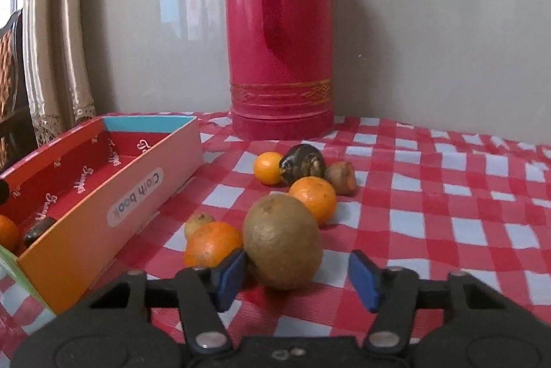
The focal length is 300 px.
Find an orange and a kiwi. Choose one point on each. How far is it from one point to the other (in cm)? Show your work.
Orange: at (314, 191), depth ≈ 21.8 cm
Kiwi: at (281, 232), depth ≈ 15.2 cm
Difference in the image plane ≈ 2.9 cm
Depth difference = 21.8 - 15.2 = 6.6 cm
Straight-line distance = √(difference in the image plane² + depth difference²) = √(2.9² + 6.6²) = 7.2 cm
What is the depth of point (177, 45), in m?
0.509
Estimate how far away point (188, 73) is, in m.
0.532
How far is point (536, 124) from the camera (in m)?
0.384
